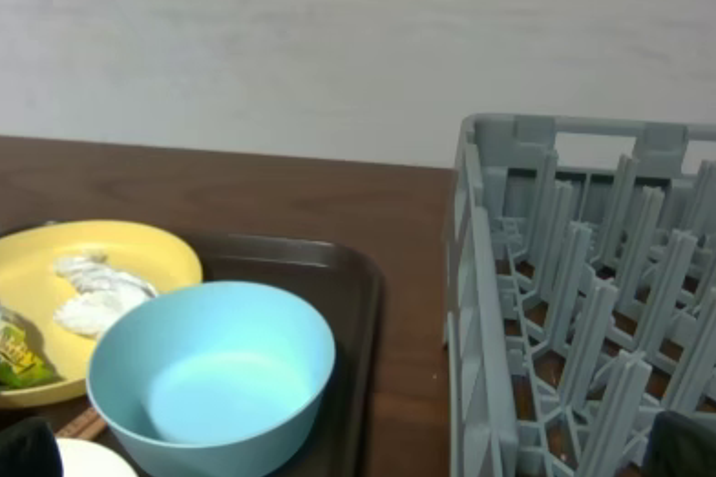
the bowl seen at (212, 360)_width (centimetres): 11.6
